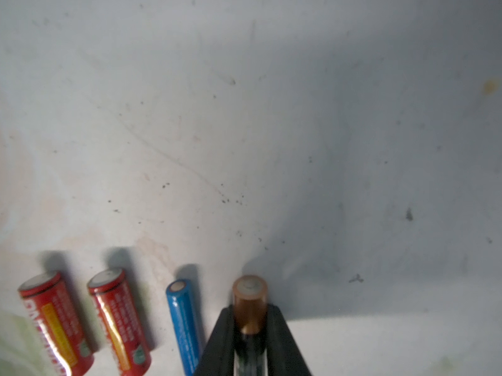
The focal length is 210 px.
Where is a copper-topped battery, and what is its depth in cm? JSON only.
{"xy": [249, 289], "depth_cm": 8.5}
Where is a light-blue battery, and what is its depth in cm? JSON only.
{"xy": [180, 300], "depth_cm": 8.8}
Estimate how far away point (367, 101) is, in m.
0.074
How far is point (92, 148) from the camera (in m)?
0.082
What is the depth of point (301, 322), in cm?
9.9
